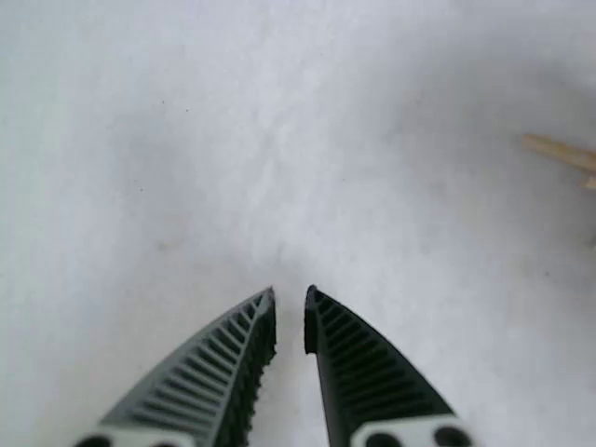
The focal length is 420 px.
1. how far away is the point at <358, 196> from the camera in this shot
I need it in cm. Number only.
15.9
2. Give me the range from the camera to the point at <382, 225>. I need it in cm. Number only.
15.5
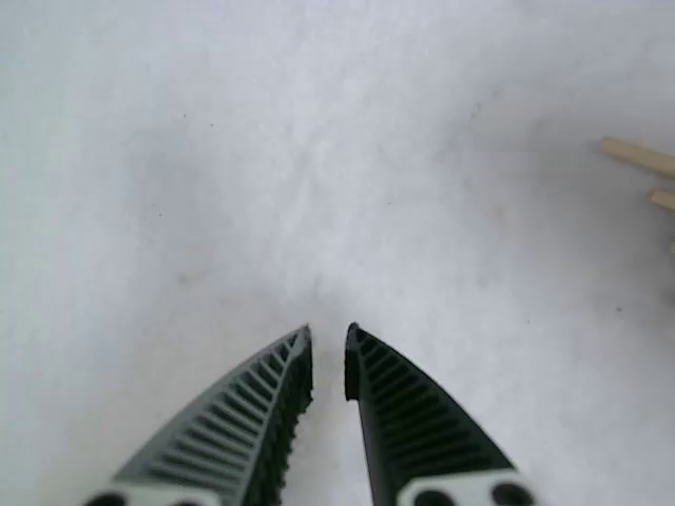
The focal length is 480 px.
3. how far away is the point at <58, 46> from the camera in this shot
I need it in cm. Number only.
21.8
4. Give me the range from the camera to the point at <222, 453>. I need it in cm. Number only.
8.8
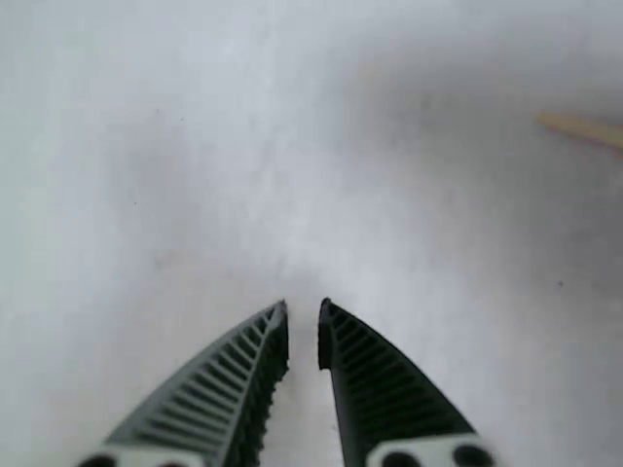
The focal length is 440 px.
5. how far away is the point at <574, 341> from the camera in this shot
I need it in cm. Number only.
13.2
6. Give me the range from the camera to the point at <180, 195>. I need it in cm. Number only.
17.8
